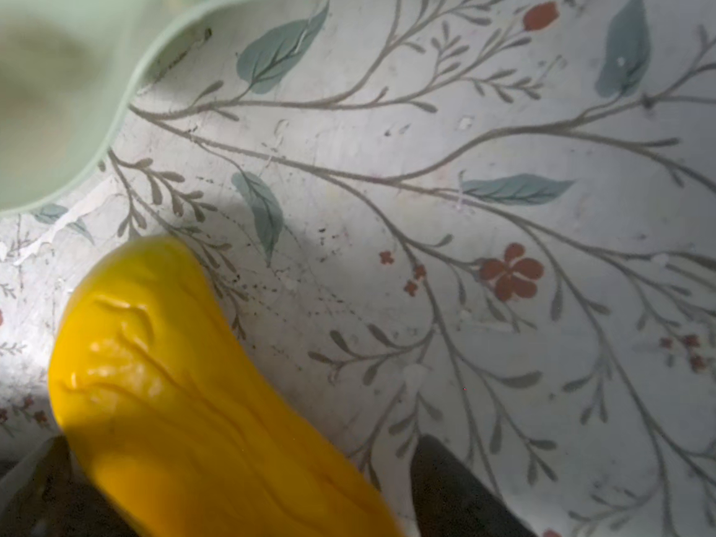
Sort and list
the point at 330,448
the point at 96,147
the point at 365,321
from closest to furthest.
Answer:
the point at 96,147
the point at 330,448
the point at 365,321

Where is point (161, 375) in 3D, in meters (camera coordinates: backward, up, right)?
(-0.081, -0.021, -0.040)

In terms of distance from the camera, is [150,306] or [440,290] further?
[440,290]

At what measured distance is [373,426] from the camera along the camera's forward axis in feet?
0.437

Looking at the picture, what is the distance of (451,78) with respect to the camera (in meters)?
0.128

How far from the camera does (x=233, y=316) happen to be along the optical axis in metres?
0.124

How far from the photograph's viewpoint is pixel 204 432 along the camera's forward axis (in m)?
0.083

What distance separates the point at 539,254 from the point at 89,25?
14.6 cm

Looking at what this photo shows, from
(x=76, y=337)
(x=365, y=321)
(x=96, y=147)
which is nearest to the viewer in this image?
(x=96, y=147)

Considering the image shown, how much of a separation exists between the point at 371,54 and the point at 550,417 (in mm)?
109

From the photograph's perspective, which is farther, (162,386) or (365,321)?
(365,321)

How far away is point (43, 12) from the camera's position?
102mm

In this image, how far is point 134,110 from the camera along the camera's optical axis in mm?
113

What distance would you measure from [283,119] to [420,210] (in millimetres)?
47

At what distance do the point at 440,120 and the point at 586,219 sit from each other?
0.155 feet

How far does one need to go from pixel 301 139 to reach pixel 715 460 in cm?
13.8

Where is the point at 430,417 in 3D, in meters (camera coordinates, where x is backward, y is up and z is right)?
(-0.135, -0.040, 0.019)

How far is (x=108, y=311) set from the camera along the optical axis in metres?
0.080

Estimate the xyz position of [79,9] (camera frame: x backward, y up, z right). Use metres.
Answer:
(-0.104, 0.074, -0.083)

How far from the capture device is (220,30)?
11.5 centimetres

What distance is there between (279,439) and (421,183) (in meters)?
0.077

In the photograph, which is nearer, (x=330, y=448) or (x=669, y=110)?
(x=330, y=448)

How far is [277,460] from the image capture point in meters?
0.088
